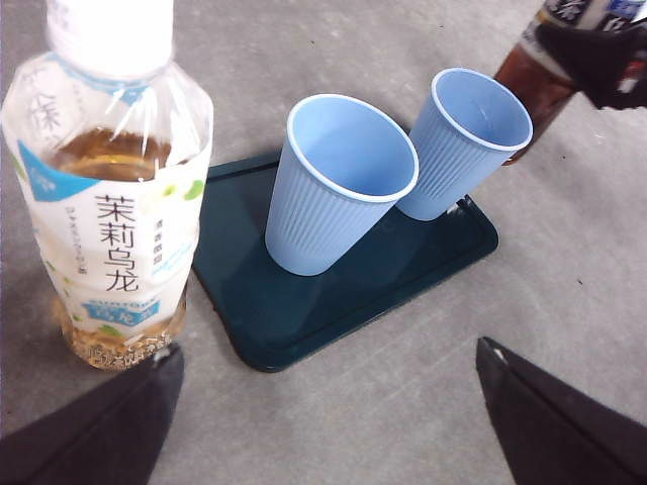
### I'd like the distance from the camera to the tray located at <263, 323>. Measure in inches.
12.0 in.

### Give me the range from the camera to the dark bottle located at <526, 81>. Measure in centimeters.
38.3 cm.

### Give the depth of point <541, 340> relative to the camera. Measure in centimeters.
38.9 cm.

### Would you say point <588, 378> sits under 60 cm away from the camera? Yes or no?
Yes.

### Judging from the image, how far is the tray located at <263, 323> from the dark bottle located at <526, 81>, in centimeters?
29.1 cm.

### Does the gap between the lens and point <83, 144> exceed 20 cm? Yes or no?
No.

